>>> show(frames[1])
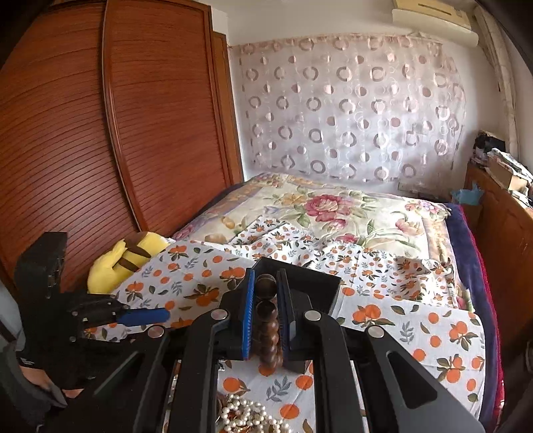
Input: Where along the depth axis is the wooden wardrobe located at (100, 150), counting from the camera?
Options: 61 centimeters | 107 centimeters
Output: 61 centimeters
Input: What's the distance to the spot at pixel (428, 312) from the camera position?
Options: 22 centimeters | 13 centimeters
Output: 22 centimeters
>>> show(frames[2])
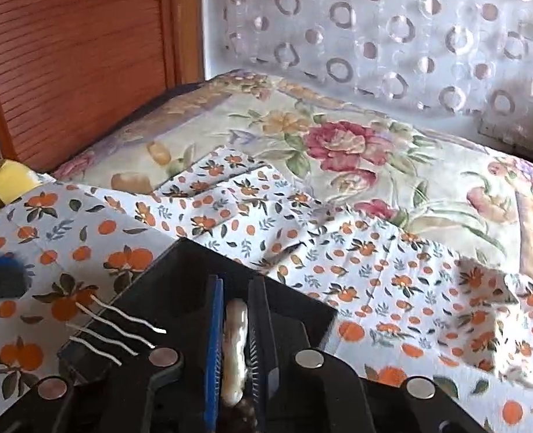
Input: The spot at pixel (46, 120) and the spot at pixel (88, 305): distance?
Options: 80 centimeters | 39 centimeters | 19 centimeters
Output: 80 centimeters
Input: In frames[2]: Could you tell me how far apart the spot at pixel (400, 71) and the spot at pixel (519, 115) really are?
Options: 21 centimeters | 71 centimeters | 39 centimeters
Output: 71 centimeters
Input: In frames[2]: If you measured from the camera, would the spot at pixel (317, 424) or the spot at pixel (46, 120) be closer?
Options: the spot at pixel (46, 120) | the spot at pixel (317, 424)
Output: the spot at pixel (317, 424)
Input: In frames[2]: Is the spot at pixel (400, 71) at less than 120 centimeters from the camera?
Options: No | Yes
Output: No
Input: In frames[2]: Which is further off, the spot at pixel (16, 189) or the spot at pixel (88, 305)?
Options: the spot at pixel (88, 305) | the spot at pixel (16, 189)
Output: the spot at pixel (16, 189)
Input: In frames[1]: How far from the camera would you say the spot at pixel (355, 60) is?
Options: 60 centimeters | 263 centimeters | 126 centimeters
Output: 126 centimeters
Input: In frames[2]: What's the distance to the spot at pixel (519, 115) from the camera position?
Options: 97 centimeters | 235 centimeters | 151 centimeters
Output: 151 centimeters
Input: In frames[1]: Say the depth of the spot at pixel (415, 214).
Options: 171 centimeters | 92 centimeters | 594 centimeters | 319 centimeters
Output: 92 centimeters
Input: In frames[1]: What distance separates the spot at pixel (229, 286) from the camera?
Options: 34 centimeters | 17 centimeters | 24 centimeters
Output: 34 centimeters
